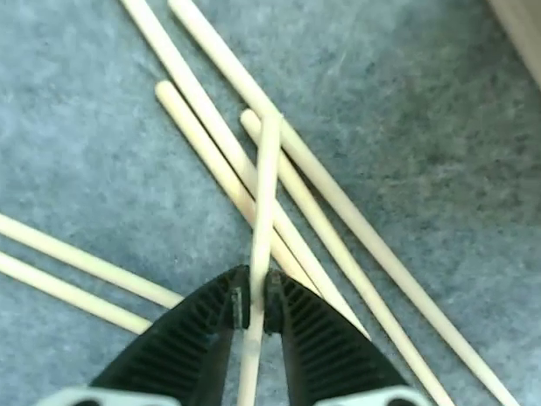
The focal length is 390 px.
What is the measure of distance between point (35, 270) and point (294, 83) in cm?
10.9

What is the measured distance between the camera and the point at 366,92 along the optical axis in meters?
0.122

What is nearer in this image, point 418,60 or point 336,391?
point 336,391

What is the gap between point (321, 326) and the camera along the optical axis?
0.321 feet

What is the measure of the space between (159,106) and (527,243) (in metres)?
0.133

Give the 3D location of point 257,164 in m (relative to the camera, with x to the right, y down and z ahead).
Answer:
(-0.004, -0.012, 0.123)

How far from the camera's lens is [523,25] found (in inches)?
4.23

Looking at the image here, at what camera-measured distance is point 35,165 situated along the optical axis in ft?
0.429

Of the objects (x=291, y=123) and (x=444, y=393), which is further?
(x=444, y=393)

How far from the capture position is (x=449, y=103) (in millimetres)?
122

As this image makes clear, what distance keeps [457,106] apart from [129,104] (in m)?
0.102

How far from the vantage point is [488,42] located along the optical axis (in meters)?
0.116

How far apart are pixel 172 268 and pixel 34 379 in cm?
7.4

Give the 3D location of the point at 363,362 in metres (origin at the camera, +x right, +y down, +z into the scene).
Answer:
(0.020, 0.035, 0.085)

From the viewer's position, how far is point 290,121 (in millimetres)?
125

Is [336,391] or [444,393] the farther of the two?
[444,393]

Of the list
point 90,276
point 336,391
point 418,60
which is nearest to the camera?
point 336,391

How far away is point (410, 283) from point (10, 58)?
0.147 m

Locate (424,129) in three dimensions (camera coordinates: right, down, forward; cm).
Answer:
(4.9, -2.4, 12.5)

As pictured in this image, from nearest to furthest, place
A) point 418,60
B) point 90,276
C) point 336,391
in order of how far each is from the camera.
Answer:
1. point 336,391
2. point 418,60
3. point 90,276

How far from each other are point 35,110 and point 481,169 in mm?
144

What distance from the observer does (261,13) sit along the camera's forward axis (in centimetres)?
11.5

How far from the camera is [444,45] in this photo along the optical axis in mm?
117
